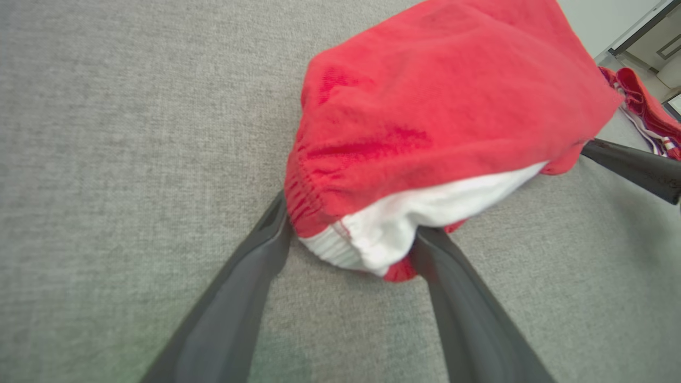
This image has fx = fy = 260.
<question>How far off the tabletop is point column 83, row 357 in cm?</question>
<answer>0.0 centimeters.</answer>
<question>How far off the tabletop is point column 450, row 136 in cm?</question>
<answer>4.1 centimeters.</answer>
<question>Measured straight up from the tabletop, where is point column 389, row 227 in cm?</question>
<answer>2.7 centimeters.</answer>
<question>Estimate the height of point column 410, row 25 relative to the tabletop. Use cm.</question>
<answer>3.3 centimeters.</answer>
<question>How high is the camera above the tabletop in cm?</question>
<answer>9.2 centimeters.</answer>
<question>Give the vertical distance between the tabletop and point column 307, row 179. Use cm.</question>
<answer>2.3 centimeters.</answer>
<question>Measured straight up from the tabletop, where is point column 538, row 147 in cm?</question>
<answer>4.7 centimeters.</answer>
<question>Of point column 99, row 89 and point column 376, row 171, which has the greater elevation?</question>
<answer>Point column 376, row 171.</answer>
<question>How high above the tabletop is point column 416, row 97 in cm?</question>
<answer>3.9 centimeters.</answer>
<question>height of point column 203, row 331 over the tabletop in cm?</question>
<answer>2.2 centimeters.</answer>
